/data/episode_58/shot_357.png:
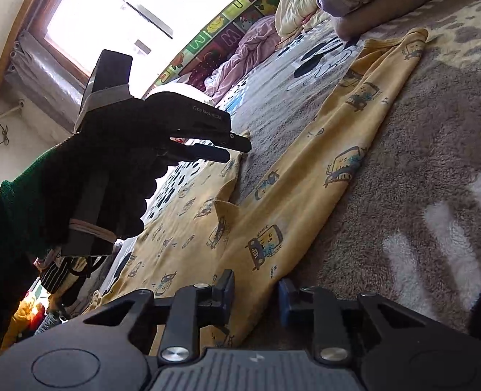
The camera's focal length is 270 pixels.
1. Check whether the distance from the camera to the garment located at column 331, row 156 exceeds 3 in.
yes
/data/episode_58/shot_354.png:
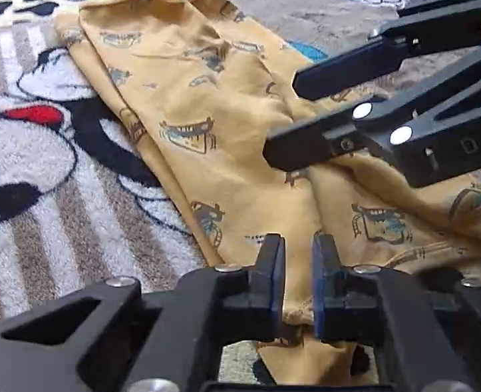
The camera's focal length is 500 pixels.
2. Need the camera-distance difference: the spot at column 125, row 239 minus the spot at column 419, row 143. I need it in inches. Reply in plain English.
Looks like 2.6 in.
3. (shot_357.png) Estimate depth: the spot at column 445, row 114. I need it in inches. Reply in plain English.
The depth is 4.5 in.
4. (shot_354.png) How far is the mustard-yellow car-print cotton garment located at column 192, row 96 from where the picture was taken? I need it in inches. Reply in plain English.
Somewhere near 10.8 in.
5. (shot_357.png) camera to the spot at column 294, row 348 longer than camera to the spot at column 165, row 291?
no
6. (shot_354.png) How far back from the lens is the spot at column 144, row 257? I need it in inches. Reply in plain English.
It's 7.9 in away.
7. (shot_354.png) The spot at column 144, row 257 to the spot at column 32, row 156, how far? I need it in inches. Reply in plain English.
They're about 3.6 in apart.
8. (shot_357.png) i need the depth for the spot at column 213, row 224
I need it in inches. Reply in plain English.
It's roughly 10.3 in from the lens.
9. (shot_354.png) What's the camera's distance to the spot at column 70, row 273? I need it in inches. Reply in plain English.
It's 7.4 in away.
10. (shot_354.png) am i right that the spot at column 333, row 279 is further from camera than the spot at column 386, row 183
no
